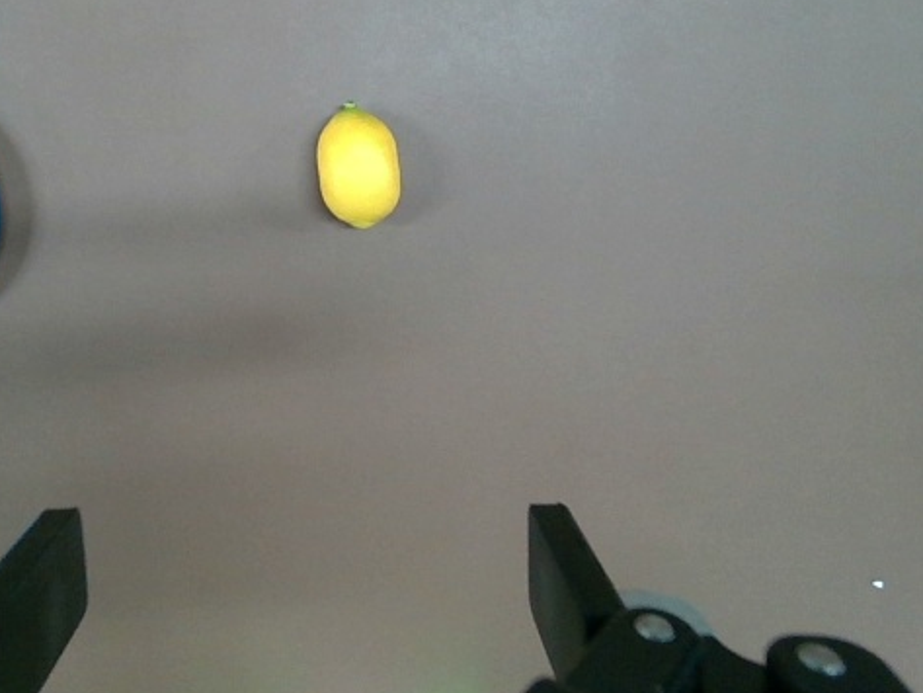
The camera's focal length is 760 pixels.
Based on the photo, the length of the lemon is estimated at 8.8 cm.
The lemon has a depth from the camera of 53.4 cm.
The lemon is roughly 5.8 cm across.
